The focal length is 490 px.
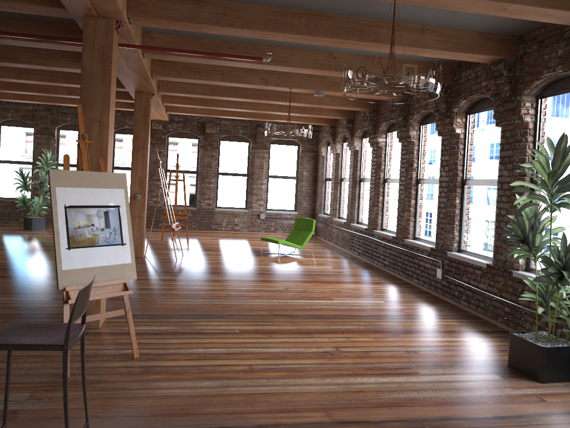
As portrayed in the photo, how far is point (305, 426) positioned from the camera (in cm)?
318

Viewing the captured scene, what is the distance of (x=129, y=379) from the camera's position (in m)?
3.75

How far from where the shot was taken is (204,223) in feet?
46.7

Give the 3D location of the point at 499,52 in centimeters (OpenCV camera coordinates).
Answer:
(246, -160, 566)

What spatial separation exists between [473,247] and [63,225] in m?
5.21

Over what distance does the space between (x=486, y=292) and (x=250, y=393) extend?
3.69 m

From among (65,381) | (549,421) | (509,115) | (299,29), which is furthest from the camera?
(509,115)

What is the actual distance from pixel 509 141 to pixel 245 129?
939 centimetres

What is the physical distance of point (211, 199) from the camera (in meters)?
14.3

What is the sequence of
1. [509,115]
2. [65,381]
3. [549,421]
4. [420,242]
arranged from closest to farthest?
[65,381] → [549,421] → [509,115] → [420,242]

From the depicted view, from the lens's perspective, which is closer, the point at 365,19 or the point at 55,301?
the point at 365,19

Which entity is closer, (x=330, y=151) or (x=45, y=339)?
(x=45, y=339)

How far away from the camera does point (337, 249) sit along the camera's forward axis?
39.0ft

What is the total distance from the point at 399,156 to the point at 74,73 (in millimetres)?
6193

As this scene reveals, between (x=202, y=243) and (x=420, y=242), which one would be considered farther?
(x=202, y=243)

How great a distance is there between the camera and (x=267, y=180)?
14.7m

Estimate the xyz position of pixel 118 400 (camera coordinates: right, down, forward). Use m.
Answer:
(-1.15, 1.44, 3.40)

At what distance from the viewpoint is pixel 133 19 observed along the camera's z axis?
16.4 feet

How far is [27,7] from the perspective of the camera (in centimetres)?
480

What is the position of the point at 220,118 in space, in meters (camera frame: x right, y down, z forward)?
(-1.87, -2.08, 14.20)

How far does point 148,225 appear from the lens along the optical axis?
13.9 metres

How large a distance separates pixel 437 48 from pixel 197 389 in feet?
14.1

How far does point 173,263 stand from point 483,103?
574 cm
